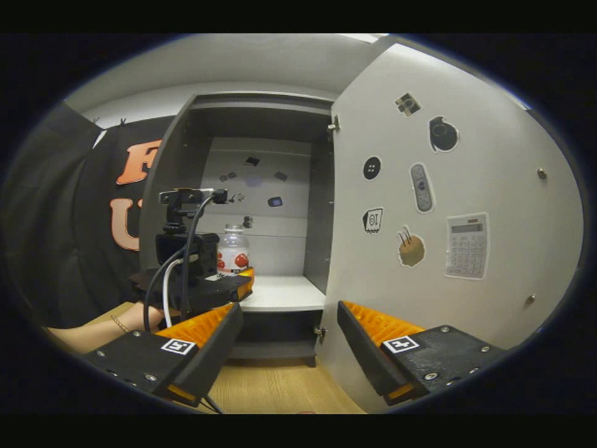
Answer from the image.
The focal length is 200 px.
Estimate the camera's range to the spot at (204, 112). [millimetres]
409 mm
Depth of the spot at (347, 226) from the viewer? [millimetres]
318 mm
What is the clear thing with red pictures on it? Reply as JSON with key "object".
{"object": "jar"}
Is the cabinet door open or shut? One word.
Open
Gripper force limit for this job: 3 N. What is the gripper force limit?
The gripper force limit is 3 N.
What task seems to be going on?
Handling a jar at a cabinet
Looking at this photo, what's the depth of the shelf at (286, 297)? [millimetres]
422 mm
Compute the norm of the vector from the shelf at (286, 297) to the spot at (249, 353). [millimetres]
224 mm
